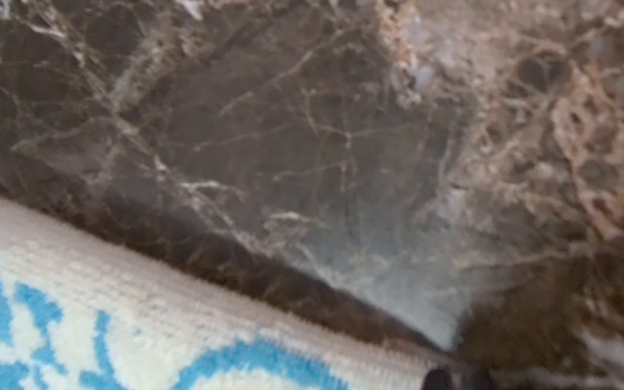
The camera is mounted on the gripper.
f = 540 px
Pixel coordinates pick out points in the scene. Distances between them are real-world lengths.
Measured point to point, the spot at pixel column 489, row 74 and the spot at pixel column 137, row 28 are 8 cm apart.
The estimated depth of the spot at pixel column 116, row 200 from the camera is 14 cm.
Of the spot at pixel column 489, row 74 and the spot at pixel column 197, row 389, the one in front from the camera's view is the spot at pixel column 489, row 74.
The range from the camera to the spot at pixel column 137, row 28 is 12 cm.
